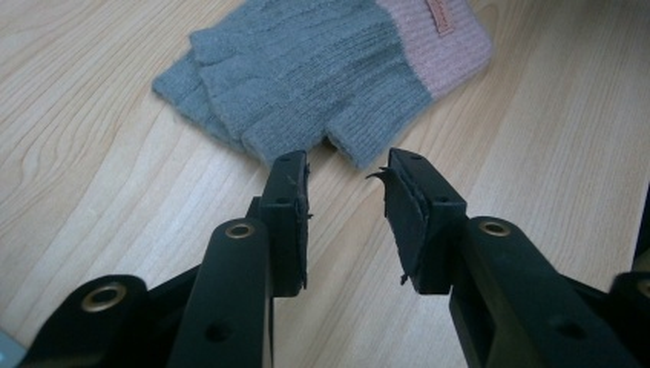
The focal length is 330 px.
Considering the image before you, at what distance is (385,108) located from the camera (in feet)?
0.577

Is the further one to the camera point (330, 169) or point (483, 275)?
point (330, 169)

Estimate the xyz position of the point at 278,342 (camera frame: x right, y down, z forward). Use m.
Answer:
(-0.020, 0.067, 0.140)

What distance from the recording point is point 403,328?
5.72 inches

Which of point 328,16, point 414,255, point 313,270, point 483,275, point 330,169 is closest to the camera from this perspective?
point 483,275

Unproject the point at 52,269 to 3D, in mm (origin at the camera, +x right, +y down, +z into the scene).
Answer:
(-121, 38, 147)

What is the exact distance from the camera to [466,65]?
195 mm

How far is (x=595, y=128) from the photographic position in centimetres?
19.2

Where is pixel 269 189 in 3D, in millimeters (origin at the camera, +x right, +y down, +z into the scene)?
(-15, 1, 86)

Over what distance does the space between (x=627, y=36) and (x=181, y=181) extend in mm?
296

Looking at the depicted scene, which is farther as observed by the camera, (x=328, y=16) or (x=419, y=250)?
(x=328, y=16)

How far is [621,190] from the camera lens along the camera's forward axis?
0.178m

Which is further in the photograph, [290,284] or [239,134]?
[239,134]

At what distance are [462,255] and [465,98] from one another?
0.476ft

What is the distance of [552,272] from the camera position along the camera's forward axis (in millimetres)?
62

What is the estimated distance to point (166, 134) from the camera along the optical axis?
0.176 m

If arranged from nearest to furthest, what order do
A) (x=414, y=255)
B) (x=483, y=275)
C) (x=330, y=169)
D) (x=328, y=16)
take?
(x=483, y=275)
(x=414, y=255)
(x=330, y=169)
(x=328, y=16)

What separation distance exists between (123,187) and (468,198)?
17.3 centimetres

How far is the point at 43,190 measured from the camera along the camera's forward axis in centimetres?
16.1

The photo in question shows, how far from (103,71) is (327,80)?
0.426 feet

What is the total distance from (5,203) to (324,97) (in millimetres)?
162

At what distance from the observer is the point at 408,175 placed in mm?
94

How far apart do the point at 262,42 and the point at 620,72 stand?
0.223 m
